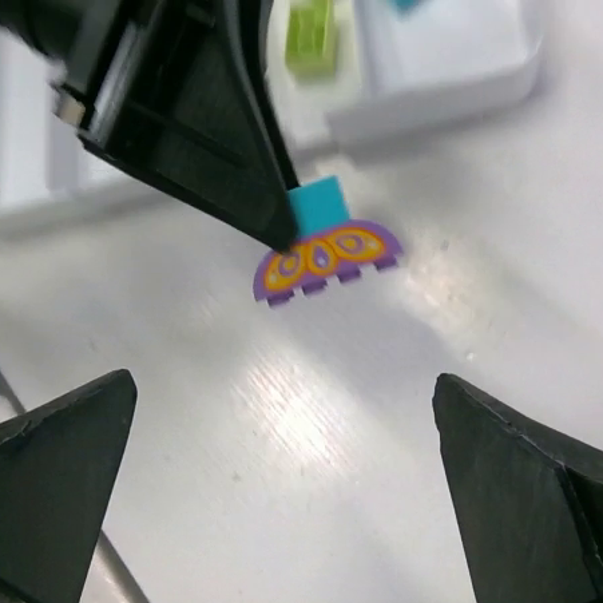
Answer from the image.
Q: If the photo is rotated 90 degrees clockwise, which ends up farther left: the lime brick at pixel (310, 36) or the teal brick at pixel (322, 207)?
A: the teal brick
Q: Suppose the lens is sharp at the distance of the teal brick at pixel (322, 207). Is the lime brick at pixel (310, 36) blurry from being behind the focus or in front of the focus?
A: behind the focus
